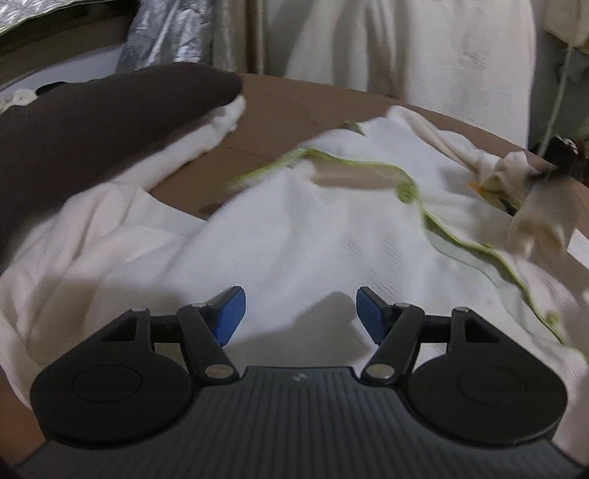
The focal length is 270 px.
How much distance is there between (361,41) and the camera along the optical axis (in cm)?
60.9

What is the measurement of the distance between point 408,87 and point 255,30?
28.27 inches

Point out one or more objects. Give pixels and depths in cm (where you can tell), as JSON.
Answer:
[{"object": "dark brown garment", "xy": [91, 125]}, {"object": "brown table", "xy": [294, 106]}, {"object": "silvery foil sheet", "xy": [165, 37], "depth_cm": 67.3}, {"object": "white garment", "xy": [294, 235]}]

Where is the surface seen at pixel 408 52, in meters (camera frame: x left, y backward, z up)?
(-0.273, -0.541, 0.465)

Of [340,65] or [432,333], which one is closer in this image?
[432,333]

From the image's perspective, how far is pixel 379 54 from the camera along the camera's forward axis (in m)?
0.60

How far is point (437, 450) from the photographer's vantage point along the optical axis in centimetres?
3.8

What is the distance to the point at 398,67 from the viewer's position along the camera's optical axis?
1.911 ft

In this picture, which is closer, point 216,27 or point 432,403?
point 432,403

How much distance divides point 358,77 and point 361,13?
0.20 metres

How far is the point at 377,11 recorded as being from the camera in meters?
0.53

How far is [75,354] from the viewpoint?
5.7 cm

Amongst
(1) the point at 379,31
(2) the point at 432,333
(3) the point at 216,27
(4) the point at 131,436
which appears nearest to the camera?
(4) the point at 131,436

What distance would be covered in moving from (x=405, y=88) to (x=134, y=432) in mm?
751

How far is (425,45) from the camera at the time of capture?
515 mm

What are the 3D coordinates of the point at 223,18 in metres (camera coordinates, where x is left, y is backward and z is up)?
(0.277, -0.750, 0.809)

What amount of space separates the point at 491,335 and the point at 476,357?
2.2 cm

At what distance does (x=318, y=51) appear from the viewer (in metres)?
0.69
